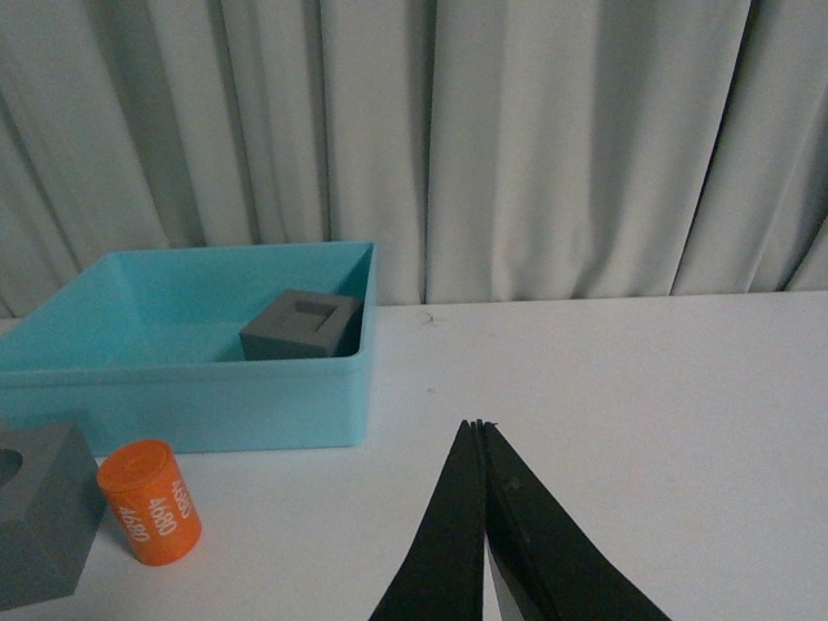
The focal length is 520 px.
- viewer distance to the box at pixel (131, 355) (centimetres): 59.6
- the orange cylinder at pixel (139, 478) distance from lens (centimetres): 32.8
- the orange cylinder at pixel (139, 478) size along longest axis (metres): 0.091
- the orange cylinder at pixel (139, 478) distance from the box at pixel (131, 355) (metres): 0.314
